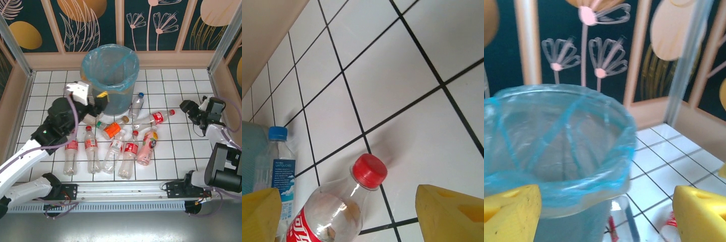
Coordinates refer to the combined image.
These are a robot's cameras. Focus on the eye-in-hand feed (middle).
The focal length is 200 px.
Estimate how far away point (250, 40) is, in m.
0.463
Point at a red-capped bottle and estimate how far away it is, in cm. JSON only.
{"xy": [338, 206], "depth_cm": 18.5}
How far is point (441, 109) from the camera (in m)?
0.178
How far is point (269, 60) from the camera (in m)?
0.474
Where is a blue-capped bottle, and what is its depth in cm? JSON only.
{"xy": [278, 166], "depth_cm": 29.6}
